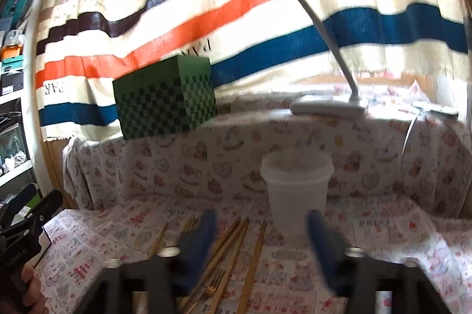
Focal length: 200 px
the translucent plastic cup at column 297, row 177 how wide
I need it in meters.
0.074 meters

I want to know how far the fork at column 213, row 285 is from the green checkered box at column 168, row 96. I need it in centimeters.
28.2 centimeters

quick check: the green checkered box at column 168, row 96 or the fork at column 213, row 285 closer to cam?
the fork

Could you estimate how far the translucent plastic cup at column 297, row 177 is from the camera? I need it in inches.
8.7 inches

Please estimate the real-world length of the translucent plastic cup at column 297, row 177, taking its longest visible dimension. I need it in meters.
0.131 meters

